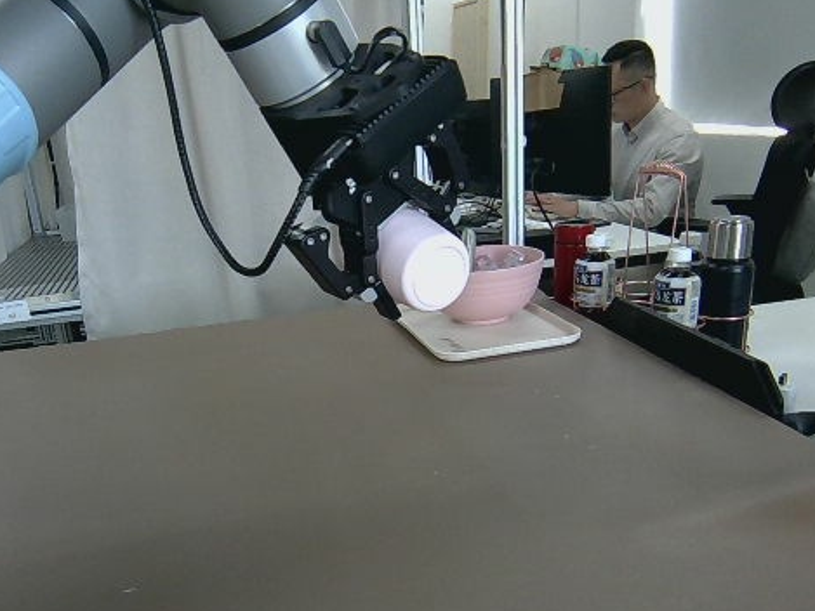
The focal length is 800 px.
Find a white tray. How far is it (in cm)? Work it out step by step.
Pixel: (534, 328)
Edge pixels: (414, 334), (579, 328)
Size in the image = √((579 − 414)² + (334 − 328)²) = 165 px
Actual size ≈ 24.2 cm
Distance = focal length × actual size / size in the image = 800 × 24.2 / 165 = 117.3 cm
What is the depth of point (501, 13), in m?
1.311
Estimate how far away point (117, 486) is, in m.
0.845
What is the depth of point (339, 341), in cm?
126.5
